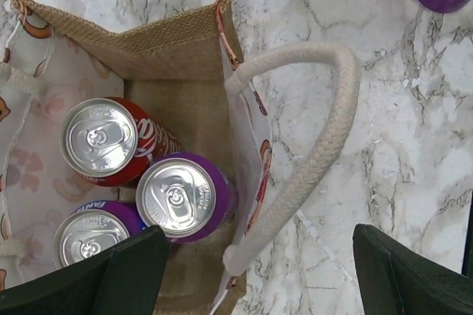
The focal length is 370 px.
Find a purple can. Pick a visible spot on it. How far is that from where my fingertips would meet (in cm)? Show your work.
Where the fingertips would meet: at (259, 233), depth ≈ 14.9 cm
Purple can: at (185, 196), depth ≈ 24.7 cm
Forward = object depth - fingertip depth = 24.7 - 14.9 = 9.8 cm
Right of the fingertips ≈ -5.5 cm
Down from the fingertips ≈ -1.3 cm
Distance = √(forward² + right² + down²) = √(9.8² + (-5.5)² + (-1.3)²) = 11.3 cm
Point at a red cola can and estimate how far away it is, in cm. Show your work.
Pixel: (110, 140)
Edge pixels: (72, 108), (144, 170)
Size in the image = √((144 - 72)² + (170 - 108)²) = 95 px
Real size ≈ 6.3 cm
Distance = focal length · real size / size in the image = 370 · 6.3 / 95 = 24.5 cm
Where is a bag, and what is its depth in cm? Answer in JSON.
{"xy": [175, 65], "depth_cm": 27.5}
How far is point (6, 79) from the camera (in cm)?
21.3
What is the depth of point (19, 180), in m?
0.253
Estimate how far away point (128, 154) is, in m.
0.247
